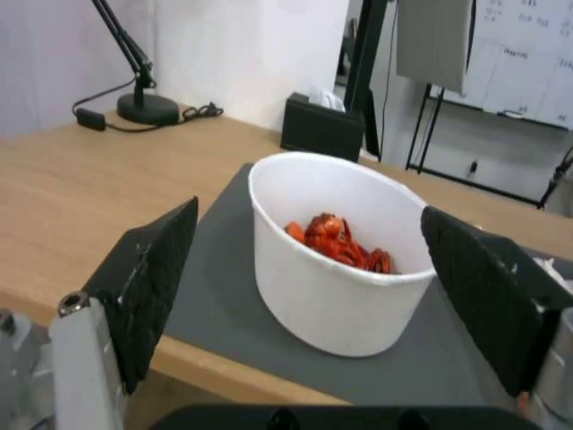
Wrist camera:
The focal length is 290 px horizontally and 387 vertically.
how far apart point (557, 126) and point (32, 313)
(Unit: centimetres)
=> Approx. 345.4cm
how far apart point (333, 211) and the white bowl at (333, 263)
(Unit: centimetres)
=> Approx. 20.5cm
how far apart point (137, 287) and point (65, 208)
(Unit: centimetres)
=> Approx. 41.3cm
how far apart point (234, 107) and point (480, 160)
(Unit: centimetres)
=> Approx. 282.0cm
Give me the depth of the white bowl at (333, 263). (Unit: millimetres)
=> Approx. 243mm
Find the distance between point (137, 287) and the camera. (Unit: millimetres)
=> Approx. 83mm
